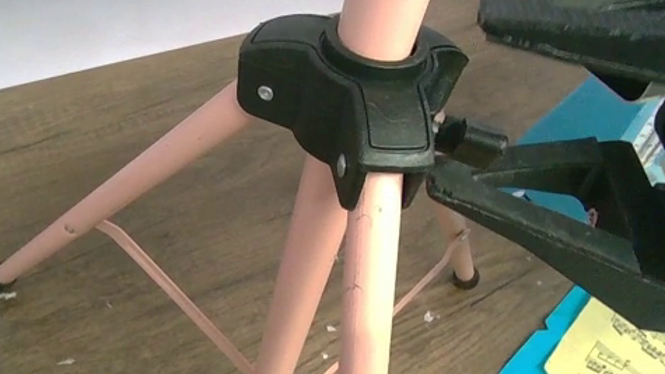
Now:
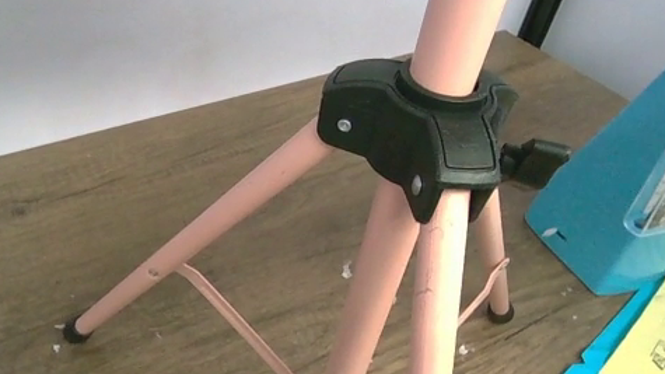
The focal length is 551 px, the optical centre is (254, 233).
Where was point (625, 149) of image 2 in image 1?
[598, 110]
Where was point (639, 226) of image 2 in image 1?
hidden
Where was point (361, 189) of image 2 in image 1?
hidden
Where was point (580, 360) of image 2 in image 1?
[543, 326]
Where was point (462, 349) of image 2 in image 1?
[427, 316]
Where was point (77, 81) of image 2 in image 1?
[16, 23]
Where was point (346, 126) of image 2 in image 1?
moved
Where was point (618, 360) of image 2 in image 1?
[580, 326]
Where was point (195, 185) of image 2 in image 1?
[148, 141]
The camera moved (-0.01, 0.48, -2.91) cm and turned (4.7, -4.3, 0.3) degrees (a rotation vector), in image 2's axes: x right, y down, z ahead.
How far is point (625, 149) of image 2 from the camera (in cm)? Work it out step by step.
In image 1: (598, 110)
Lens distortion: small
With the camera's turn undone = (598, 110) rotated by (-4.7, 4.3, -0.3) degrees = (652, 150)
Parallax in x = 652 - 625 = 27 px
Pixels from centre = 652 - 254 = 398 px
Depth = (focal length * move right - pixels from centre * move ahead) / parallax = (551 * (-0.01) - 398 * (-2.91)) / 27 = (-5.51 - (-1158.18)) / 27 = 1152.67 / 27 = 42.7 cm
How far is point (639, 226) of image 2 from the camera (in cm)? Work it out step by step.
In image 1: hidden, so can't triangulate
Depth: about 43.2 cm
